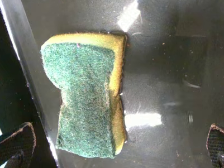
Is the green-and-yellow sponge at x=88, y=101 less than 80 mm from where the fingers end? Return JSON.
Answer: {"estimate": true}
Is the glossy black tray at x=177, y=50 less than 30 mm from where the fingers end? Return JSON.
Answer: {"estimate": false}
